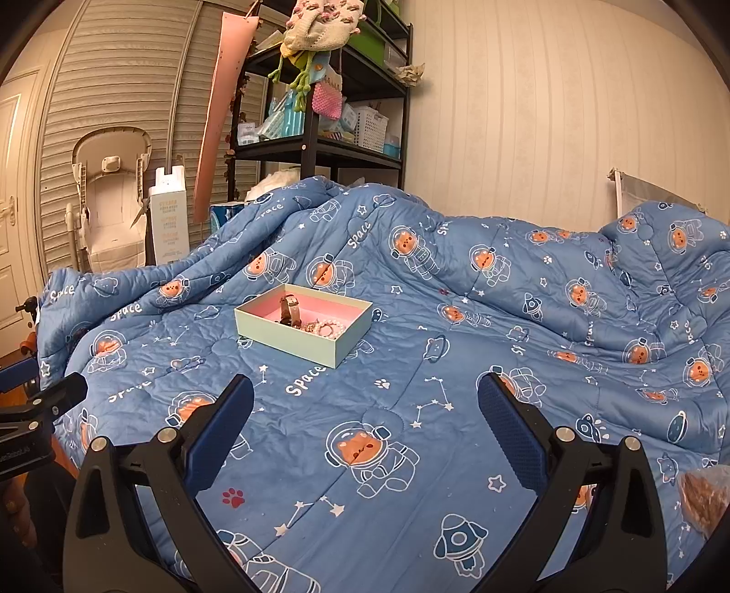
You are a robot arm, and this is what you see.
[request] Which sits in front relative to the camera, the brown watch at <290, 309> or the blue space-print quilt at <410, 456>? Tell me briefly.
[reply] The blue space-print quilt, it seems.
[request] Does the point at <551, 286> appear deeper in the image than the point at <177, 242>?
[reply] no
[request] How distant is the brown watch at <290, 309> from the black shelf rack at <319, 114> (m)? Tell me briefly.
[reply] About 0.701 m.
[request] What distance is the point at <450, 452> from the camera at (m)? Tell me briefly.
[reply] Roughly 0.263 m.
[request] Assess if the black shelf rack at <319, 114> is at a larger distance from the camera than the point at <341, 395>.
[reply] yes
[request] Let me know the depth of the point at <518, 98>. Use m. Tell me briefly.
[reply] Roughly 1.017 m.
